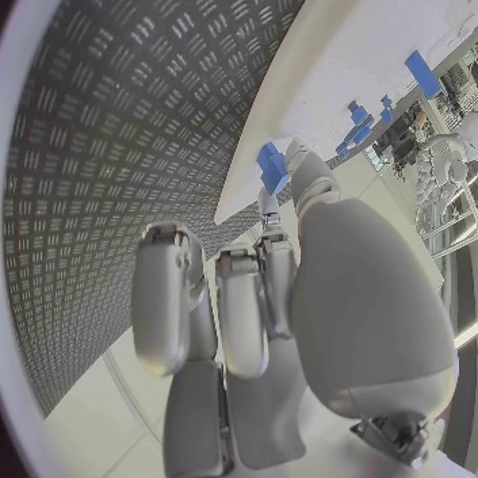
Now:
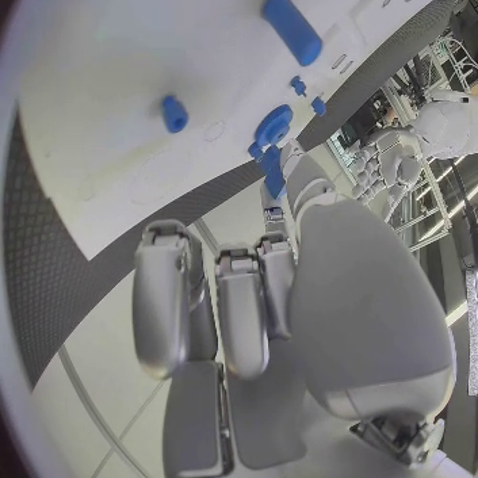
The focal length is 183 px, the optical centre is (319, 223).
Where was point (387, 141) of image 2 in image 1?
[439, 146]
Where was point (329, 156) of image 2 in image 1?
[366, 162]
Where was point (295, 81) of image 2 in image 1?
[385, 98]
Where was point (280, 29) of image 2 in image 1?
[420, 76]
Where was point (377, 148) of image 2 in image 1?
[430, 152]
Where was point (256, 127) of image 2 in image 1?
[348, 132]
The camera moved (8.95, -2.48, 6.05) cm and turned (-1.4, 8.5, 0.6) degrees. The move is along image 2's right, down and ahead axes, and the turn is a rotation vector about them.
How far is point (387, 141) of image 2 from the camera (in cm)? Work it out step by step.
Match in image 1: (439, 146)
Lens distortion: too large to triangulate
Depth by eye: about 30.1 cm
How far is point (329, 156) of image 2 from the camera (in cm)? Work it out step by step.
Match in image 1: (366, 162)
Lens distortion: too large to triangulate
Depth by eye: about 139.3 cm
